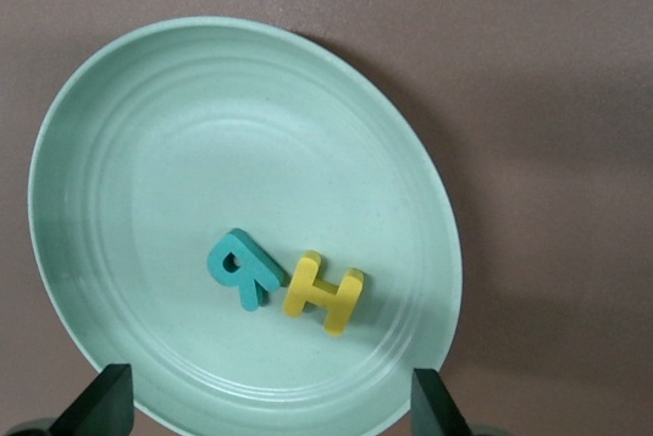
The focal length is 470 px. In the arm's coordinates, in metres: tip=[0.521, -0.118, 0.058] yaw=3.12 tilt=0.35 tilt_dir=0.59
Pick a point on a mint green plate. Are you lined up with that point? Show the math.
Mint green plate: at (199, 128)
Spot straight below the gripper: (317, 311)
Error right in the image ≈ -0.053 m
Error up in the image ≈ 0.083 m
Image right, in the arm's axes = (cos(yaw), sin(yaw)) = (cos(3.12), sin(3.12)) = (-1.000, 0.022)
Image up, in the arm's axes = (-sin(yaw), cos(yaw)) = (-0.022, -1.000)
Move = error right × image right + error up × image up = -0.053 × (-1.000, 0.022) + 0.083 × (-0.022, -1.000) = (0.051, -0.084) m
New position = tip + move = (0.521, -0.118) + (0.051, -0.084) = (0.572, -0.202) m
Length of the move = √(0.051² + (-0.084)²) = 0.098 m
Lined up (within 0.02 m)? 0.098 ≥ 0.02, so no
